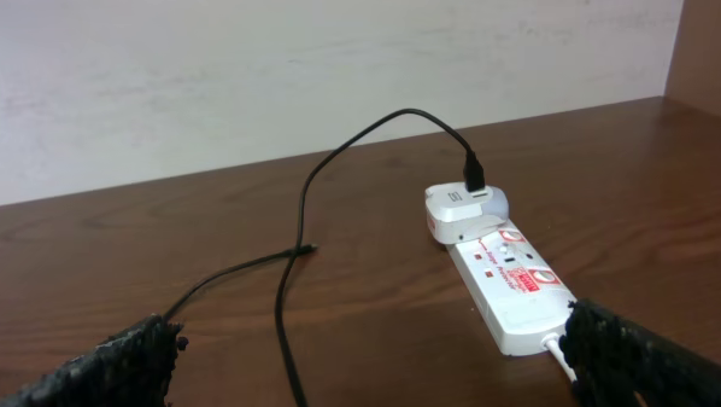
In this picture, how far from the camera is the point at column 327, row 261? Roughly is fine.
Around 15 inches.
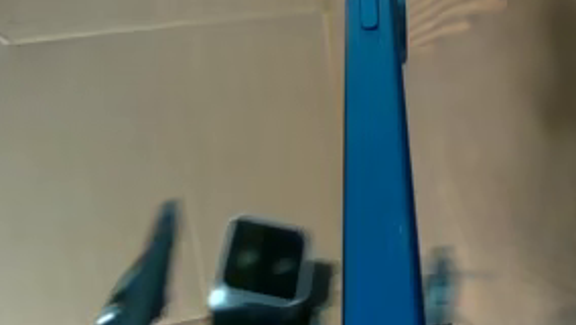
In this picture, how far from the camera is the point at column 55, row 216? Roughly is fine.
Around 32 inches.
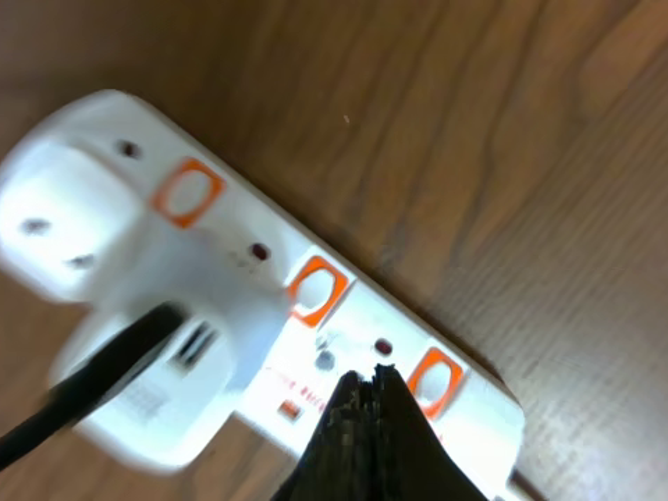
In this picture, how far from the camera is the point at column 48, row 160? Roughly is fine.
Around 6 inches.
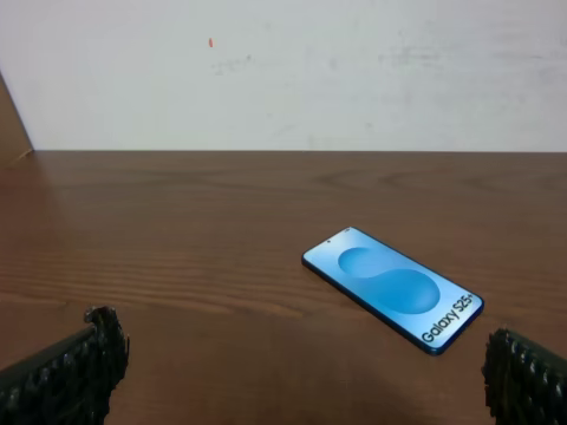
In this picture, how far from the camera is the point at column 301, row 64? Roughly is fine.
Around 22 inches.
